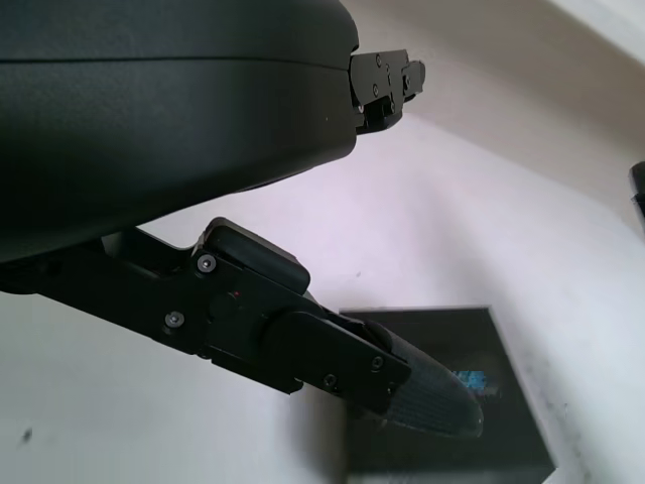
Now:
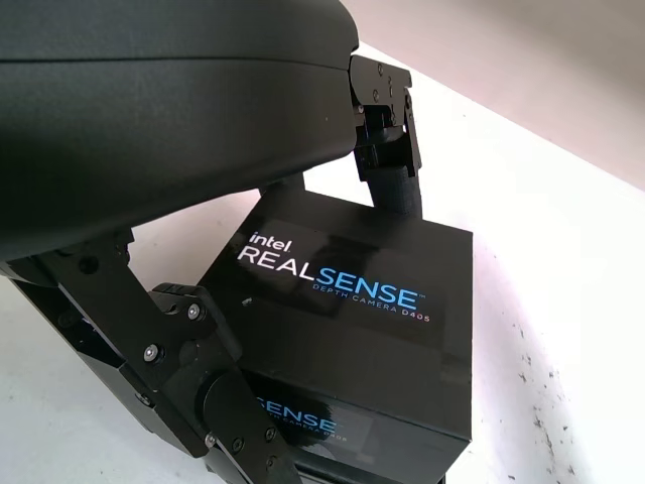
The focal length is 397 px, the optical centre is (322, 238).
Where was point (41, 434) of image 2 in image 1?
out of view
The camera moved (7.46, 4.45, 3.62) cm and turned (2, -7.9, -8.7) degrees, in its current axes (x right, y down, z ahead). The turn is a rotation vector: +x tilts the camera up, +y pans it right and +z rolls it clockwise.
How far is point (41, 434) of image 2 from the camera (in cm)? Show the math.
Same point in image 1: out of view, so can't triangulate
Depth by eye ≈ 15.2 cm
